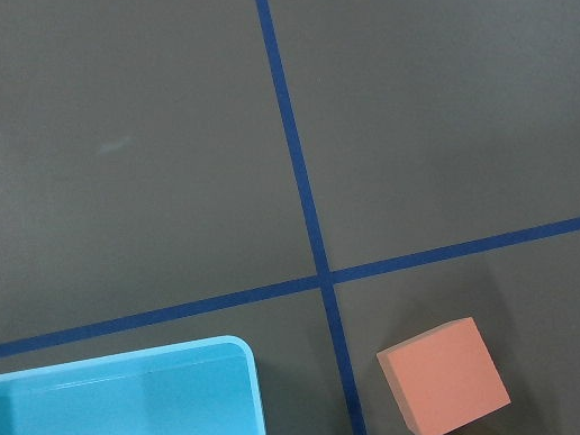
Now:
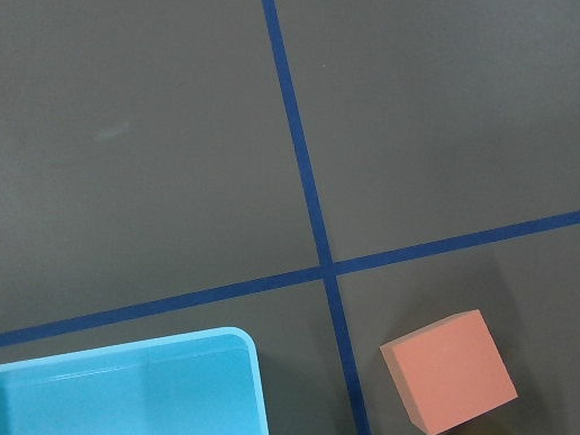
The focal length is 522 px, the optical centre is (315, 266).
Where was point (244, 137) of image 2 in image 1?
[242, 150]
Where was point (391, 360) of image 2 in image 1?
[387, 367]
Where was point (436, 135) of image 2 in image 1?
[430, 146]
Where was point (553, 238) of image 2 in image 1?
[546, 247]
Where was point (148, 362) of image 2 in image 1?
[150, 370]
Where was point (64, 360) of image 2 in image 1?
[67, 369]
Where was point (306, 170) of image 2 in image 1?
[303, 181]
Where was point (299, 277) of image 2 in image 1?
[297, 286]
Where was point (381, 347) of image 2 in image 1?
[377, 355]
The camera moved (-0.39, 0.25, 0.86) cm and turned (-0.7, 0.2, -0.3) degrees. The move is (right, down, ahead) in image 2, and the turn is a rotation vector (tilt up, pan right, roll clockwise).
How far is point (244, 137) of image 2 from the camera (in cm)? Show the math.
Same point in image 1: (242, 150)
Lens distortion: small
Without the rotation = (242, 150) rotated by (0.7, -0.2, 0.3) degrees = (241, 143)
Shift in y = 143 − 137 = 6 px, too small to triangulate
Depth by eye ≈ 41.5 cm
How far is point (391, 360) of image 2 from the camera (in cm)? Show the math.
Same point in image 1: (387, 367)
Lens distortion: small
Without the rotation = (387, 367) rotated by (0.7, -0.2, 0.3) degrees = (384, 361)
Shift in x = 384 − 391 = -7 px, too small to triangulate
Depth by eye ≈ 36.3 cm
